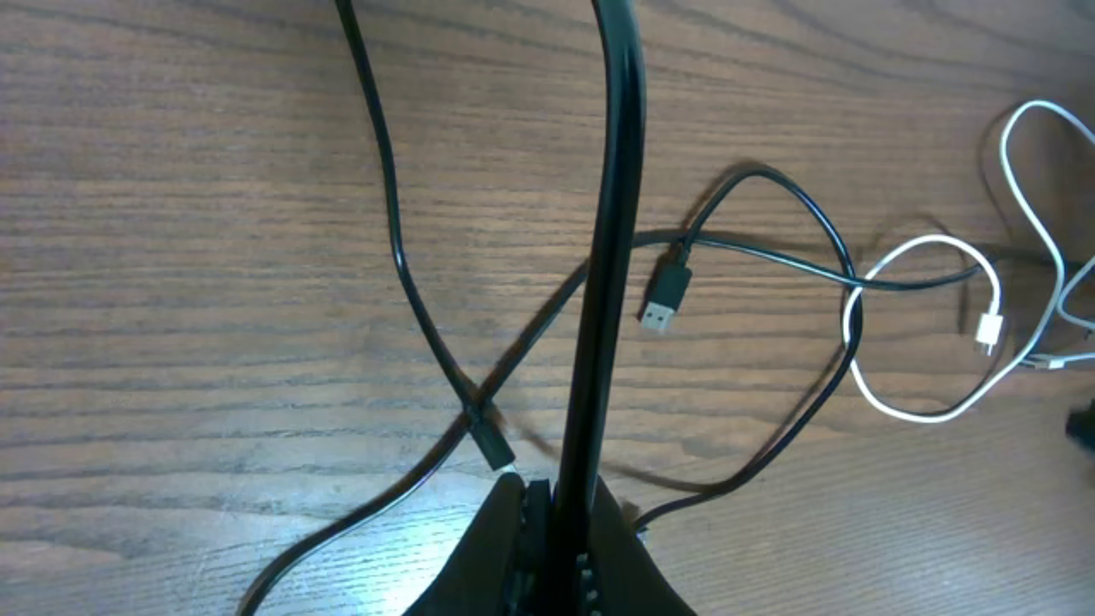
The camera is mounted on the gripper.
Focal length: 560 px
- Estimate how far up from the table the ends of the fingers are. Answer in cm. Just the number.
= 15.3
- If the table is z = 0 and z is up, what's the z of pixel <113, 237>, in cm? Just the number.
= 0.0
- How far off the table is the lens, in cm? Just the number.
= 24.2
